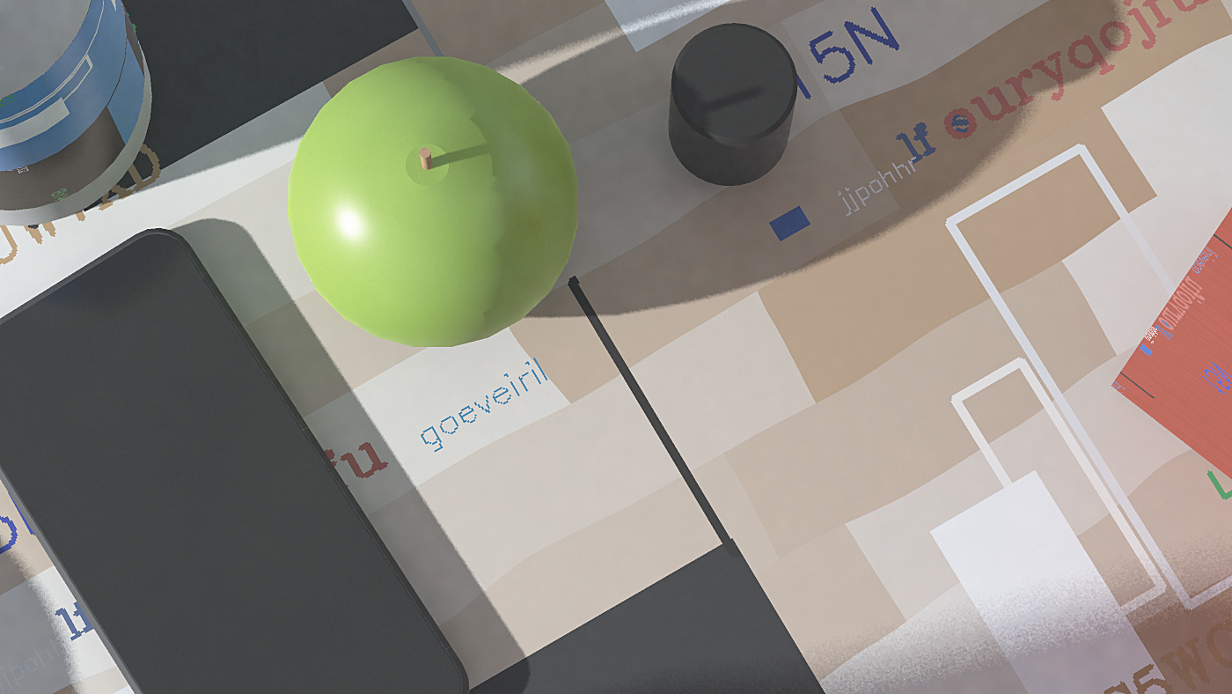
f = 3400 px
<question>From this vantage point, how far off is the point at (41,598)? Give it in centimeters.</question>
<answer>approx. 84.3 centimetres</answer>
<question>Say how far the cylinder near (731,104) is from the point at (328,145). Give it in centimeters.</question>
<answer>approx. 10.0 centimetres</answer>
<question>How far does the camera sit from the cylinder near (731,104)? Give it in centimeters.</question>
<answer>approx. 83.1 centimetres</answer>
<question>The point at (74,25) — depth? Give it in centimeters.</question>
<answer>approx. 76.7 centimetres</answer>
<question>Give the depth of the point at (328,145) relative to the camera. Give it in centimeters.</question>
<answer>approx. 81.0 centimetres</answer>
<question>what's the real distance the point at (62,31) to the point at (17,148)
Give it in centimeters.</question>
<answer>approx. 5.1 centimetres</answer>
